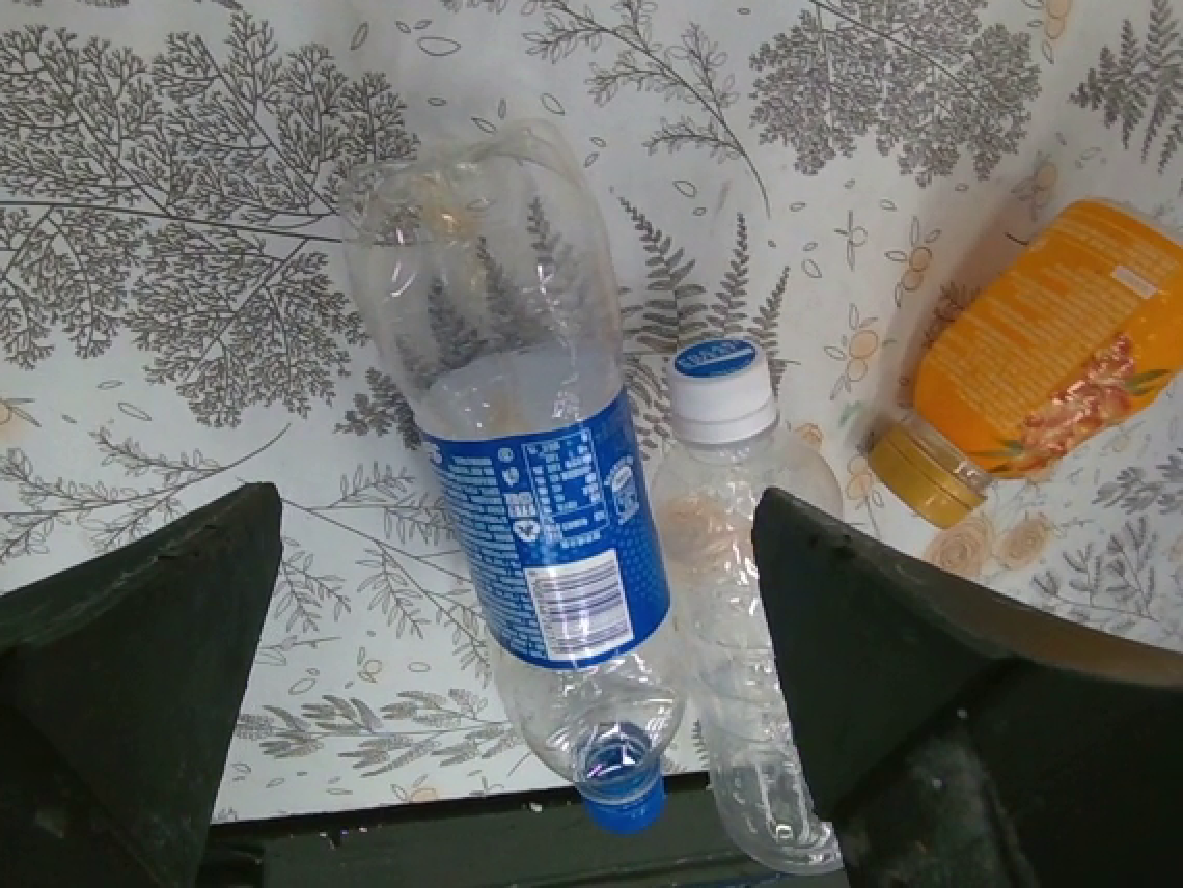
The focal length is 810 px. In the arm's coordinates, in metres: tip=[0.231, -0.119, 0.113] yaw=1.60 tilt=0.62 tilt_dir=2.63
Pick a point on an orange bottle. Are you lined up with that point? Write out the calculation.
Orange bottle: at (1069, 343)
Where the gripper would land if it went straight down: (425, 391)
Gap right in the image ~ 0.208 m
Gap up in the image ~ 0.001 m
Image right, in the arm's axes = (cos(yaw), sin(yaw)) = (cos(1.60), sin(1.60)) = (-0.029, 1.000)
Image up, in the arm's axes = (-sin(yaw), cos(yaw)) = (-1.000, -0.029)
Move = gap right * image right + gap up * image up = 0.208 * (-0.029, 1.000) + 0.001 * (-1.000, -0.029) = (-0.007, 0.208) m
New position = tip + move = (0.231, -0.119) + (-0.007, 0.208) = (0.224, 0.089) m
Length of the move = sqrt((-0.007)**2 + 0.208**2) = 0.208 m
Lined up (within 0.02 m)? 0.208 >= 0.02, so no
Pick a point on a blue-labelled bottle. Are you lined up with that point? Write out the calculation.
Blue-labelled bottle: at (480, 254)
Where the gripper would land if it went straight down: (425, 391)
Gap right in the image ~ 0.023 m
Gap up in the image ~ 0.030 m
Image right, in the arm's axes = (cos(yaw), sin(yaw)) = (cos(1.60), sin(1.60)) = (-0.029, 1.000)
Image up, in the arm's axes = (-sin(yaw), cos(yaw)) = (-1.000, -0.029)
Move = gap right * image right + gap up * image up = 0.023 * (-0.029, 1.000) + 0.030 * (-1.000, -0.029) = (-0.031, 0.022) m
New position = tip + move = (0.231, -0.119) + (-0.031, 0.022) = (0.200, -0.097) m
Length of the move = sqrt((-0.031)**2 + 0.022**2) = 0.038 m
Lined up (within 0.02 m)? 0.038 >= 0.02, so no
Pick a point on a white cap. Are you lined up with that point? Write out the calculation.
White cap: at (719, 380)
Where the gripper would land if it went straight down: (425, 391)
Gap right in the image ~ 0.083 m
Gap up in the image ~ -0.003 m
Image right, in the arm's axes = (cos(yaw), sin(yaw)) = (cos(1.60), sin(1.60)) = (-0.029, 1.000)
Image up, in the arm's axes = (-sin(yaw), cos(yaw)) = (-1.000, -0.029)
Move = gap right * image right + gap up * image up = 0.083 * (-0.029, 1.000) + (-0.003) * (-1.000, -0.029) = (0.001, 0.083) m
New position = tip + move = (0.231, -0.119) + (0.001, 0.083) = (0.232, -0.036) m
Length of the move = sqrt(0.001**2 + 0.083**2) = 0.083 m
Lined up (within 0.02 m)? 0.083 >= 0.02, so no
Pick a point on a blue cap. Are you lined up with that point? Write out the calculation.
Blue cap: at (636, 814)
Where the gripper would land if it went straight down: (425, 391)
Gap right in the image ~ 0.067 m
Gap up in the image ~ -0.158 m
Image right, in the arm's axes = (cos(yaw), sin(yaw)) = (cos(1.60), sin(1.60)) = (-0.029, 1.000)
Image up, in the arm's axes = (-sin(yaw), cos(yaw)) = (-1.000, -0.029)
Move = gap right * image right + gap up * image up = 0.067 * (-0.029, 1.000) + (-0.158) * (-1.000, -0.029) = (0.156, 0.072) m
New position = tip + move = (0.231, -0.119) + (0.156, 0.072) = (0.387, -0.047) m
Length of the move = sqrt(0.156**2 + 0.072**2) = 0.172 m
Lined up (within 0.02 m)? 0.172 >= 0.02, so no
